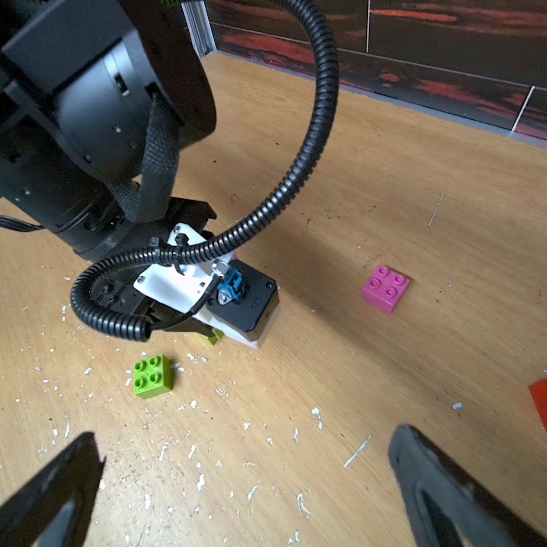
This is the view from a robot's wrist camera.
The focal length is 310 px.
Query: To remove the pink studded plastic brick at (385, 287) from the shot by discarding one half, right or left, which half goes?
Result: right
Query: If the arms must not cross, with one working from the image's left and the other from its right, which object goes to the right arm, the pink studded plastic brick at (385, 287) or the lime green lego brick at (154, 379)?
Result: the pink studded plastic brick
